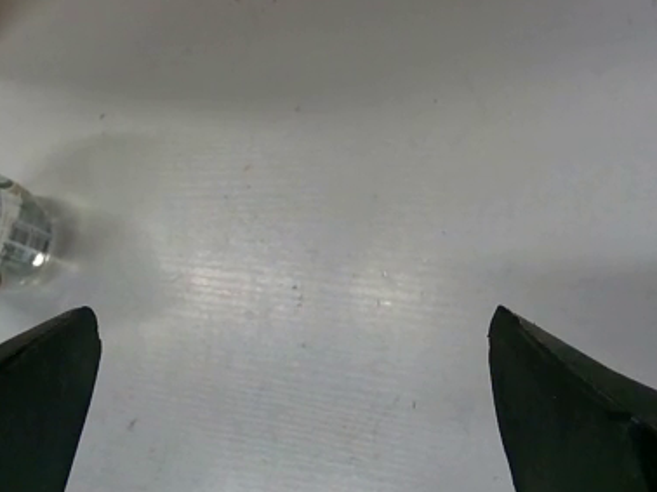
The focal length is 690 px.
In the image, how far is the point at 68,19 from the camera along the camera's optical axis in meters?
0.430

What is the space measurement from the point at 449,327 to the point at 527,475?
7.54 inches

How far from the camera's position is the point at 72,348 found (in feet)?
0.438

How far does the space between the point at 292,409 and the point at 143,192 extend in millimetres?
149

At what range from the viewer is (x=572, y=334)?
0.977 feet

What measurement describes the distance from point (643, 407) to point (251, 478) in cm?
26.0

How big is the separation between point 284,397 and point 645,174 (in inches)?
7.64

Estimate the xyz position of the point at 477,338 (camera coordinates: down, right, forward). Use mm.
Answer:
(41, 67, 309)

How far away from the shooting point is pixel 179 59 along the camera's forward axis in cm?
39.6

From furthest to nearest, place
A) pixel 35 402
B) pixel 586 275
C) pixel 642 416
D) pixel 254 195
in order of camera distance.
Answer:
pixel 254 195 → pixel 586 275 → pixel 35 402 → pixel 642 416

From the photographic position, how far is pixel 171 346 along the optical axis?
35.2 cm

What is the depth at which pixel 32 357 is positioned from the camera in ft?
0.381

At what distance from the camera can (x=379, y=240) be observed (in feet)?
1.094

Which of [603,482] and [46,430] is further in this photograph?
[46,430]

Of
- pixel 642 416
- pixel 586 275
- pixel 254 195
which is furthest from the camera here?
pixel 254 195

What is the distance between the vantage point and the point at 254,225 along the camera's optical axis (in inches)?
14.00

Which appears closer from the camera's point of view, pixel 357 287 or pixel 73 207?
pixel 357 287

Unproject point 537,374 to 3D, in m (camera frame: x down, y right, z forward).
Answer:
(0.022, 0.036, 0.117)

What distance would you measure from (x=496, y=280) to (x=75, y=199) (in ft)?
0.791

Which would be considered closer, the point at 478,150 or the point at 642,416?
the point at 642,416

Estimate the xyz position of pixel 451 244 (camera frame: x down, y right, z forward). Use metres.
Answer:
(-0.001, 0.057, 0.323)

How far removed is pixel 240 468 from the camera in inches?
12.84

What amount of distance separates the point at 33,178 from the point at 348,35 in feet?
0.673
